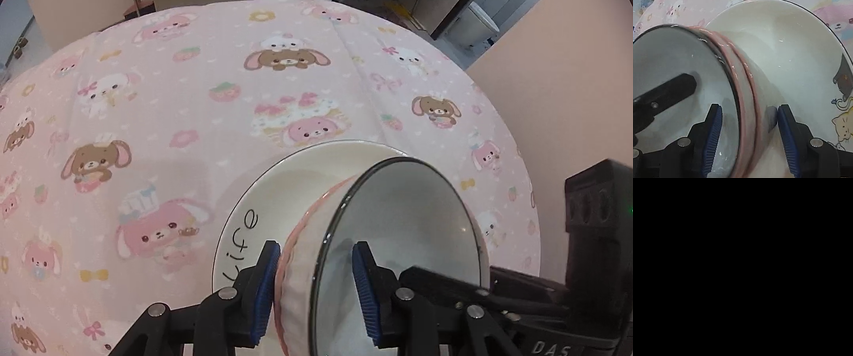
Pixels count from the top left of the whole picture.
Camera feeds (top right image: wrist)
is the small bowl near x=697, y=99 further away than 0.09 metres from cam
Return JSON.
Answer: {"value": true}
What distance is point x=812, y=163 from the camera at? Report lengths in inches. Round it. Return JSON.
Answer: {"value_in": 3}
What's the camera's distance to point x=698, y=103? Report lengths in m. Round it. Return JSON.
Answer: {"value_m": 0.15}
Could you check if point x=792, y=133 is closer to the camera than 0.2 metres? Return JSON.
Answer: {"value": true}
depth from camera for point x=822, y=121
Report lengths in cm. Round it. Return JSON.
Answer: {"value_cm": 12}
